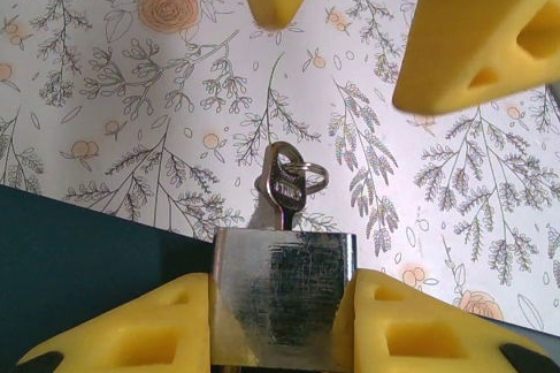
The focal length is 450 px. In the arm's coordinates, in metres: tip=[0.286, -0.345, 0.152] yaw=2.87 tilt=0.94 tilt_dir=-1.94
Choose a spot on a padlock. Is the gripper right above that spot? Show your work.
Padlock: pixel (282, 284)
Spot straight below the gripper: (280, 298)
Error right in the image ≈ -0.001 m
Error up in the image ≈ 0.002 m
Image right, in the arm's axes = (cos(yaw), sin(yaw)) = (cos(2.87), sin(2.87)) = (-0.963, 0.268)
Image up, in the arm's axes = (-sin(yaw), cos(yaw)) = (-0.268, -0.963)
Move = error right × image right + error up × image up = -0.001 × (-0.963, 0.268) + 0.002 × (-0.268, -0.963) = (0.000, -0.002) m
Target = tip + move = (0.286, -0.345) + (0.000, -0.002) = (0.286, -0.347) m
Distance to move = √(0.000² + (-0.002)²) = 0.002 m
Lined up (within 0.02 m)? 0.002 < 0.02, so yes
